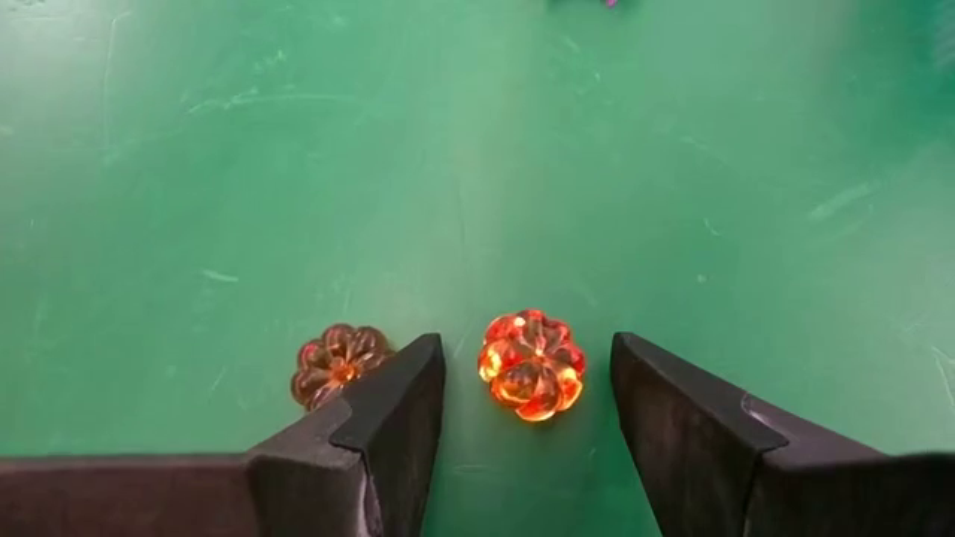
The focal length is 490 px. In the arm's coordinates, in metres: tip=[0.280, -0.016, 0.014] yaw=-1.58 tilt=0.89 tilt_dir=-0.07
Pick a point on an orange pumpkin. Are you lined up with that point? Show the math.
Orange pumpkin: at (530, 366)
Where the gripper would land, going straight down: (527, 356)
Error right in the image ≈ -0.001 m
Error up in the image ≈ -0.005 m
Image right, in the arm's axes = (cos(yaw), sin(yaw)) = (cos(-1.58), sin(-1.58)) = (-0.009, -1.000)
Image up, in the arm's axes = (-sin(yaw), cos(yaw)) = (1.000, -0.009)
Move = error right × image right + error up × image up = -0.001 × (-0.009, -1.000) + (-0.005) × (1.000, -0.009) = (-0.005, 0.001) m
Goal = tip + move = (0.280, -0.016) + (-0.005, 0.001) = (0.275, -0.015) m
Length of the move = √((-0.005)² + 0.001²) = 0.005 m
Lined up (within 0.02 m)? 0.005 < 0.02, so yes
